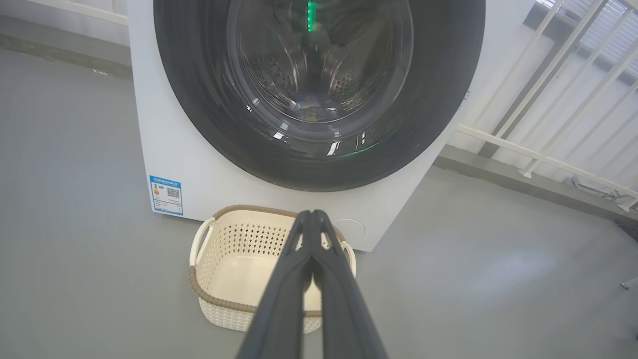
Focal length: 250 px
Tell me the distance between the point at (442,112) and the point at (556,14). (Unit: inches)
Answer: 54 in.
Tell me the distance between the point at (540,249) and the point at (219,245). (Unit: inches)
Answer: 50 in.
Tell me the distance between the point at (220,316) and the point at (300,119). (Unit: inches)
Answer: 15 in.
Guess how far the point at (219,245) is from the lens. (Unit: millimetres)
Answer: 521 mm.
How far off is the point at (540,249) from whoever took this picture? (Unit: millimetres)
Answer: 1011 mm.
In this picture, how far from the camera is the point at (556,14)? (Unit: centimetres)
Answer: 110 cm.
